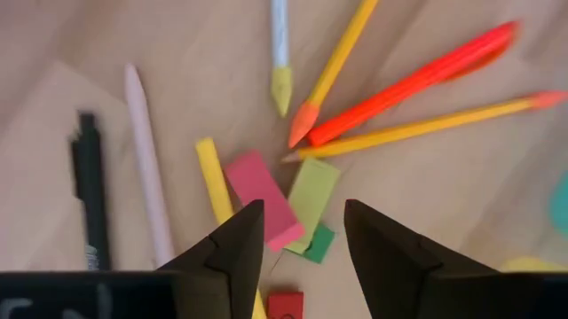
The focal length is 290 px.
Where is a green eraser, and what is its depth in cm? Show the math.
Location: (324, 235)
Opposite edges: (311, 259), (327, 228)
Size in pixels = sqrt((327 - 311)**2 + (259 - 228)**2) = 35 px
Real size ~ 2.0 cm
Distance = focal length * real size / size in pixels = 290 * 2.0 / 35 = 16.6 cm
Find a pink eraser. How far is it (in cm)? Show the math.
Location: (249, 177)
Opposite edges: (238, 158), (288, 243)
Size in pixels = sqrt((288 - 238)**2 + (243 - 158)**2) = 99 px
Real size ~ 4.9 cm
Distance = focal length * real size / size in pixels = 290 * 4.9 / 99 = 14.4 cm
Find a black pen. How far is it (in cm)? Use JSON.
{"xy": [85, 144], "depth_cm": 13.2}
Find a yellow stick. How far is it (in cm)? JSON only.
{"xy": [206, 150], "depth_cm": 14.0}
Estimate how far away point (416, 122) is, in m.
0.162
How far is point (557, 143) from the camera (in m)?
0.183
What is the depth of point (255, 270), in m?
0.084
